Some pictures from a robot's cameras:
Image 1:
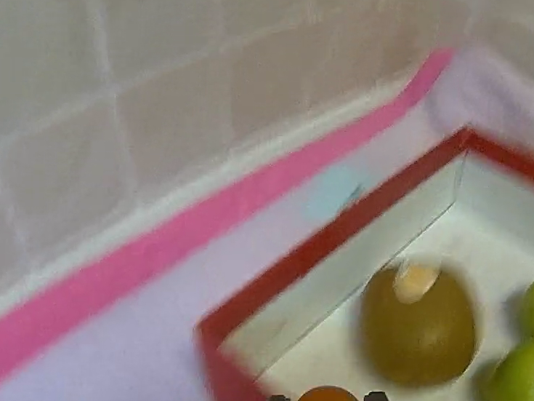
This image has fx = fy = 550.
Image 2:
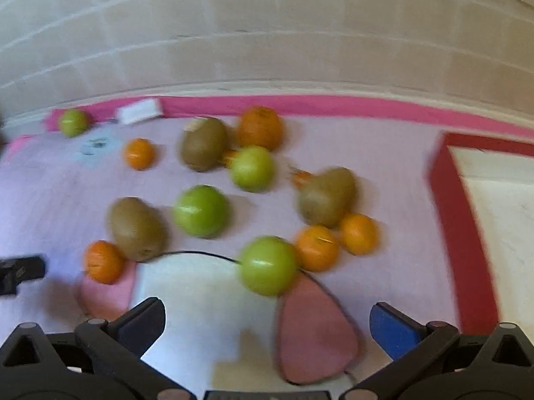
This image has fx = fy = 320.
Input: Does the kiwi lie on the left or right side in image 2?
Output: left
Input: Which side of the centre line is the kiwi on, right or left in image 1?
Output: right
